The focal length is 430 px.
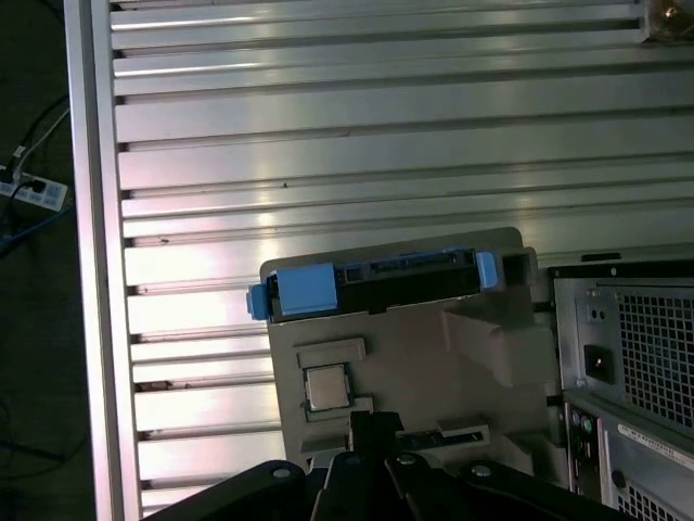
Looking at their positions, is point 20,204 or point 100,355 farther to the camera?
point 20,204

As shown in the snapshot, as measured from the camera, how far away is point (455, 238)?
0.35 metres

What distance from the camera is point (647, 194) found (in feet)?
1.20

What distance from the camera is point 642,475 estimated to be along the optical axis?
0.26 m

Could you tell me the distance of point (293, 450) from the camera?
0.34 metres

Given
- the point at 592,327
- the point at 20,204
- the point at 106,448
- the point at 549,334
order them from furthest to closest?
the point at 20,204 > the point at 106,448 > the point at 592,327 > the point at 549,334

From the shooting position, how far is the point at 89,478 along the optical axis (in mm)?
1162

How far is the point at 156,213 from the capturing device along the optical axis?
1.173 feet

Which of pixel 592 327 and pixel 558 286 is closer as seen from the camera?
pixel 592 327

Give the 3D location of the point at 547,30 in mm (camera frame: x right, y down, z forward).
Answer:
(175, -202, 367)

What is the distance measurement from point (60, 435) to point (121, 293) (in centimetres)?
108.9

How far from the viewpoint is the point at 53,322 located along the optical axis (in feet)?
3.80

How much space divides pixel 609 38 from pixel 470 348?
30.2cm

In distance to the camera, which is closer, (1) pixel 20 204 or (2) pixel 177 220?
(2) pixel 177 220

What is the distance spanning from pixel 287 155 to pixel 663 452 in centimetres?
32.5

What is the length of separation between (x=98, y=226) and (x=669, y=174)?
1.597 ft

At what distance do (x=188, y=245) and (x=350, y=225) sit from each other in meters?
0.14

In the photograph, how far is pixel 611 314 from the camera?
305 mm

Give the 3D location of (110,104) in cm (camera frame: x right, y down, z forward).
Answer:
(-19.5, -13.4, 35.5)

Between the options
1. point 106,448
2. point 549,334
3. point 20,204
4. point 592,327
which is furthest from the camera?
point 20,204

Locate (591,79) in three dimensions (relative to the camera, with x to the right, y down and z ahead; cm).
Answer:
(21.2, -16.0, 36.6)

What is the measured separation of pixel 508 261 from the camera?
319mm

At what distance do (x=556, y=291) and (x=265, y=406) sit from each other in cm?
25.7
